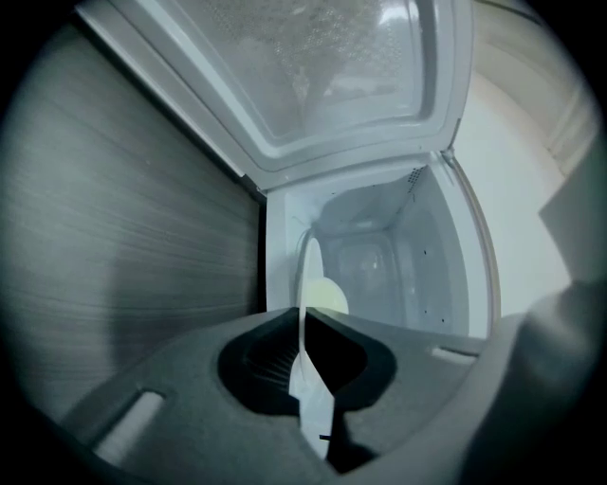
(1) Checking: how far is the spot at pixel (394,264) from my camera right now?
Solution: About 32 centimeters.
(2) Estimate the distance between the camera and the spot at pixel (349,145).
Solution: About 12 centimeters.
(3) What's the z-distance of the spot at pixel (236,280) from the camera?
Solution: About 13 centimeters.
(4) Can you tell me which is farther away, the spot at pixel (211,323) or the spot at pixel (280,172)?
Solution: The spot at pixel (280,172).
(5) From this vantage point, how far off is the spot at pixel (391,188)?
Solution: About 18 centimeters.
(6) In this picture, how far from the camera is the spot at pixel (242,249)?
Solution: About 15 centimeters.
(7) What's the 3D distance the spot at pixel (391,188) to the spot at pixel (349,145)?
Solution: About 10 centimeters.
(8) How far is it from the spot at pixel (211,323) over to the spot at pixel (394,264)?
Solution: About 38 centimeters.
